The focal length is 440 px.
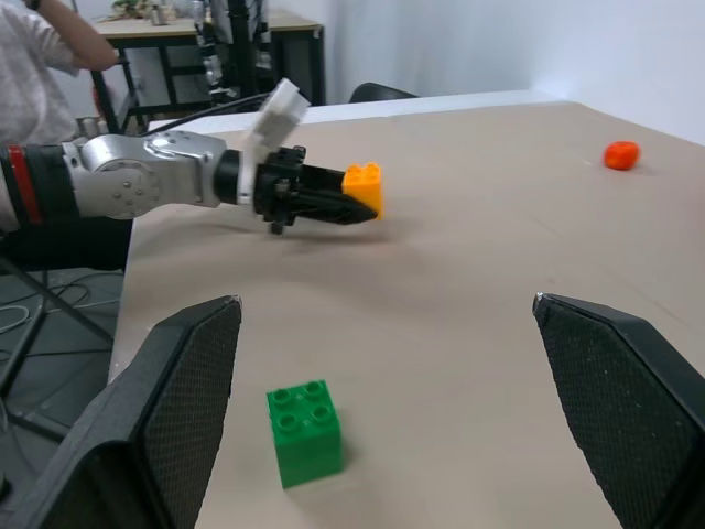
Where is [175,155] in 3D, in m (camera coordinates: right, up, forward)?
(-0.137, 0.084, 0.345)

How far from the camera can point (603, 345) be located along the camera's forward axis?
7.5 cm

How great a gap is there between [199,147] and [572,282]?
324 mm

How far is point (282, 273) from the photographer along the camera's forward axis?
1.168ft

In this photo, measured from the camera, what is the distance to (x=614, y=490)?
0.073 metres

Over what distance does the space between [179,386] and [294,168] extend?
29.9cm

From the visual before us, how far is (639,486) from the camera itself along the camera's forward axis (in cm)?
6.7

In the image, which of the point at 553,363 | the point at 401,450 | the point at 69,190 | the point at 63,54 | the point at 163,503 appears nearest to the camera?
the point at 163,503

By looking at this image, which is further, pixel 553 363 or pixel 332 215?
pixel 332 215

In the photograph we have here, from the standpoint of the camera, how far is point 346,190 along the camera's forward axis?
0.361m

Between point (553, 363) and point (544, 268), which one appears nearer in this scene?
point (553, 363)

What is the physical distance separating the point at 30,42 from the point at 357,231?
0.970 m

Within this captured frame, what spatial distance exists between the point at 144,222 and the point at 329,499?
331 millimetres

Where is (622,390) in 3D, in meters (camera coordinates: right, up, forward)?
(0.045, -0.021, 0.070)

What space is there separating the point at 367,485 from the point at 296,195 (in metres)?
0.222

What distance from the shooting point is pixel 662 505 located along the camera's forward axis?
0.205 ft

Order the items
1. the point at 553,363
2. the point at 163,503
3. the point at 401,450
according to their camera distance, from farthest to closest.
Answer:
1. the point at 401,450
2. the point at 553,363
3. the point at 163,503

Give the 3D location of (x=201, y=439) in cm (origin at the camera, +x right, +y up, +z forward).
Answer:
(-2.5, -3.1, 7.5)

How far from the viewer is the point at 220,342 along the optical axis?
86 mm

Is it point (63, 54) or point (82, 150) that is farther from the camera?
point (63, 54)

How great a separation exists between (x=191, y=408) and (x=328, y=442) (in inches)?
5.54

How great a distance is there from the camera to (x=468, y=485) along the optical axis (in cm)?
20.8

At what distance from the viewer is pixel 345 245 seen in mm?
396
